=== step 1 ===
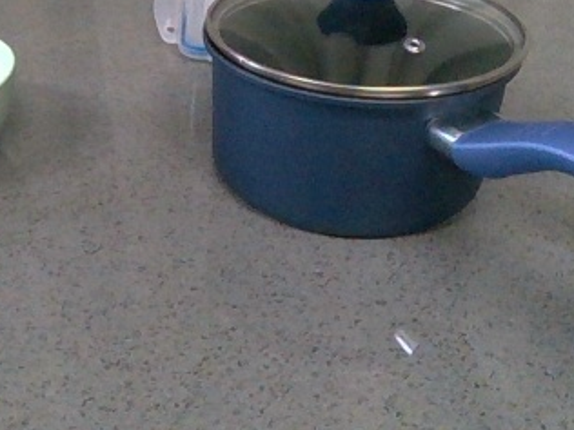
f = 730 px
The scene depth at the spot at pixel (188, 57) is 0.564 m.
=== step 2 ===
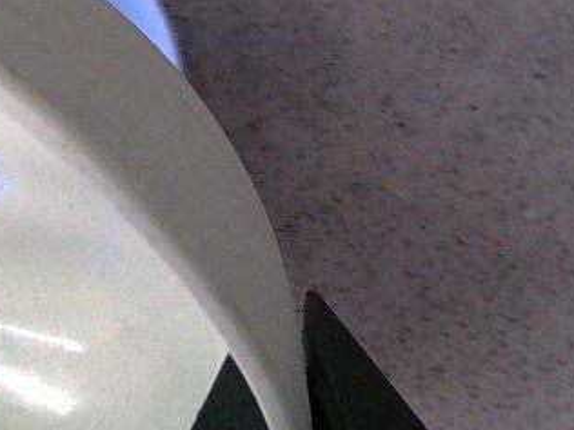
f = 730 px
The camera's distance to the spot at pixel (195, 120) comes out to 0.086 m.
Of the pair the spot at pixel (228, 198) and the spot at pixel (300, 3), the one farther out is the spot at pixel (300, 3).
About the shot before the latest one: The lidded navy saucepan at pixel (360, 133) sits 0.343 m from the camera.
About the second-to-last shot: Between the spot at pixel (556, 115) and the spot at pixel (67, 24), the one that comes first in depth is the spot at pixel (556, 115).
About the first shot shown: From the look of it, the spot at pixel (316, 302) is 0.345 m from the camera.
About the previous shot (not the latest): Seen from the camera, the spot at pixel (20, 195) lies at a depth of 0.397 m.
